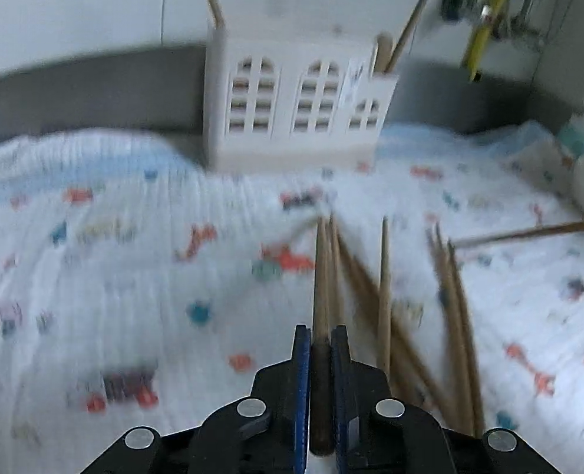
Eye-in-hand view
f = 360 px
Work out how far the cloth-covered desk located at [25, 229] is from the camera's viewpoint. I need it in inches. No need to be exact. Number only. 10
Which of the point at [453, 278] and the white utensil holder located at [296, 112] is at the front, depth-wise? point at [453, 278]
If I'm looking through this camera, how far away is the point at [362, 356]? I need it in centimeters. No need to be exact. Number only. 21
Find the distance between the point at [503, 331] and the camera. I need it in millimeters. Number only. 228
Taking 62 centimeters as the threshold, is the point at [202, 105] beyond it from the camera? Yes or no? No.
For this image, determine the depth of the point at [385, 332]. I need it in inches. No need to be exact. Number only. 8
